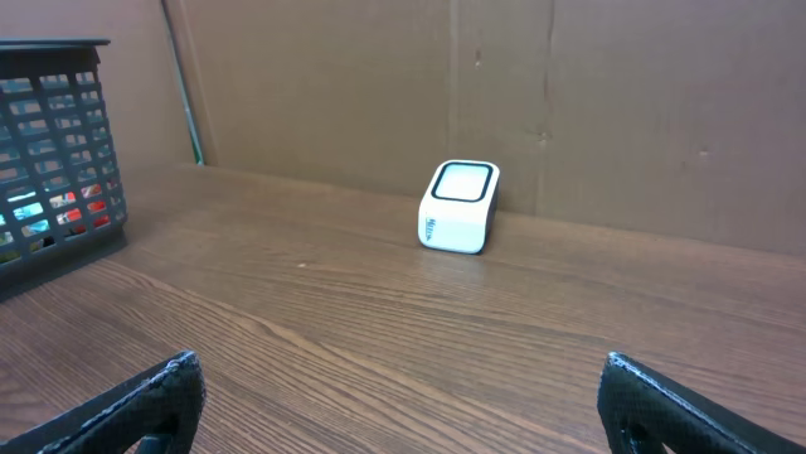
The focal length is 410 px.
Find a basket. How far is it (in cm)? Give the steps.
Pixel: (63, 203)
Edge pixels: (63, 39), (63, 255)
Apparent span = 255 - 39 = 216 px
Physical span: about 26.3 cm
Distance from the camera = focal length * physical span / apparent span = 410 * 26.3 / 216 = 49.9 cm
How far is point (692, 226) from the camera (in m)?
0.530
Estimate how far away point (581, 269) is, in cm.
48.4
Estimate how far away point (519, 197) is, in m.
0.639
